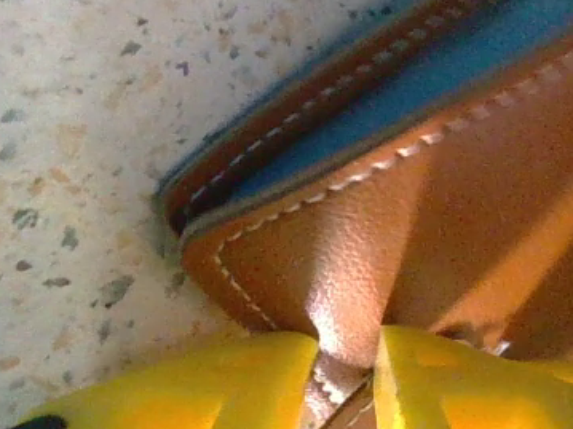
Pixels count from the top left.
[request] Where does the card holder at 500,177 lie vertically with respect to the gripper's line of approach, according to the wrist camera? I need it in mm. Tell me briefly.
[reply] Roughly 30 millimeters up.
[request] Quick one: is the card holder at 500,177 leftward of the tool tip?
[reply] nope
